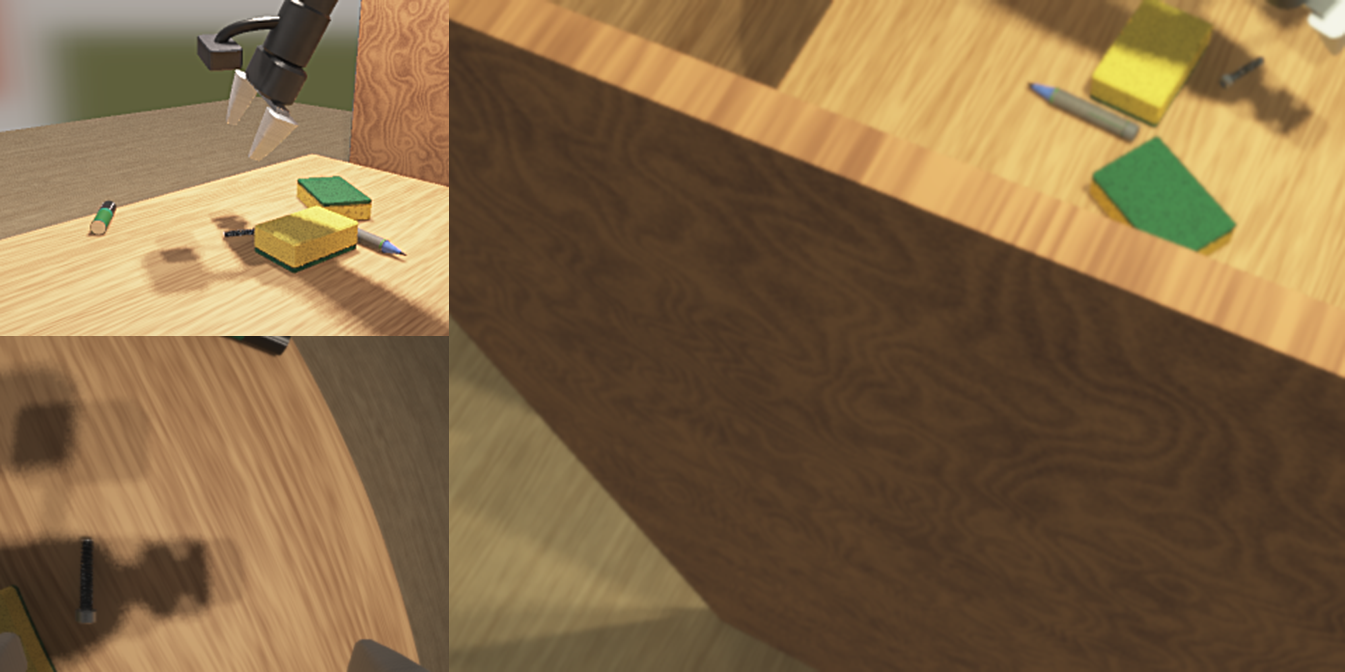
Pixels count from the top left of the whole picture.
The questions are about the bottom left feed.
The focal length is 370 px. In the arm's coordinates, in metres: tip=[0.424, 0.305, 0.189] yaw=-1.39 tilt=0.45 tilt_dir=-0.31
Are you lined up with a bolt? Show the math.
Bolt: pixel (86, 586)
Where the gripper would land: (147, 595)
Error right in the picture: about -0.034 m
Error up in the picture: about 0.006 m
Picture right, in the arm's axes = (cos(yaw), sin(yaw)) = (cos(-1.39), sin(-1.39)) = (0.180, -0.984)
Picture up, in the arm's axes = (-sin(yaw), cos(yaw)) = (0.984, 0.180)
Move = error right * picture right + error up * picture up = -0.034 * (0.180, -0.984) + 0.006 * (0.984, 0.180) = (0.000, 0.035) m
New position = tip + move = (0.424, 0.305) + (0.000, 0.035) = (0.424, 0.340) m
Length of the move = sqrt(0.000^2 + 0.035^2) = 0.035 m
Lined up (within 0.02 m)? 0.035 >= 0.02, so no
